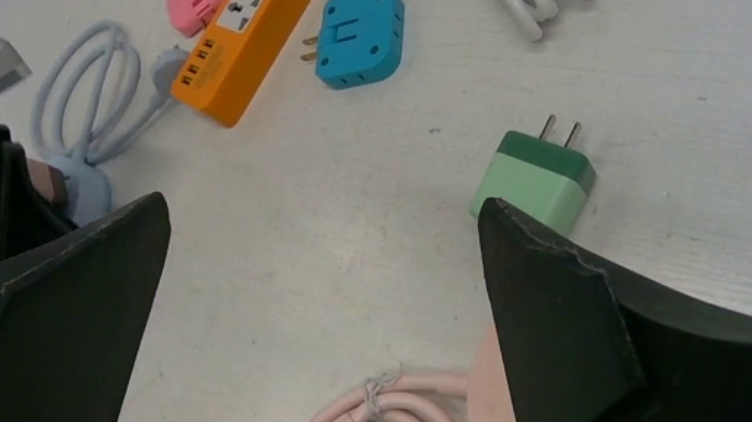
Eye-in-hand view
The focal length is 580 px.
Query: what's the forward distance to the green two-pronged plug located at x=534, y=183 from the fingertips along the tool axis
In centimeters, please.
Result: Around 7 centimeters forward.
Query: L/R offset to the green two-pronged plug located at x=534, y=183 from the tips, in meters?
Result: That's 0.09 meters right.
